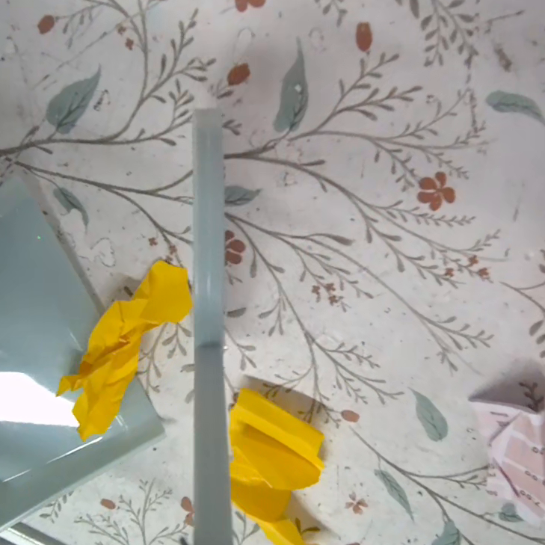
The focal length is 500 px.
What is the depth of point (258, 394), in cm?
23.3
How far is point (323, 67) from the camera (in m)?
0.20
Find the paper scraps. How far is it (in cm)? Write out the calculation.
Position in the image: (121, 345)
Edges: (75, 416), (179, 267)
Apparent size = √((179 - 75)² + (416 - 267)²) = 182 px
Real size ≈ 8.7 cm
Distance from the camera = focal length · real size / apparent size = 500 · 8.7 / 182 = 23.9 cm
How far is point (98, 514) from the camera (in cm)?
27.5
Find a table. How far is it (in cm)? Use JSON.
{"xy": [362, 97], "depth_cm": 19.7}
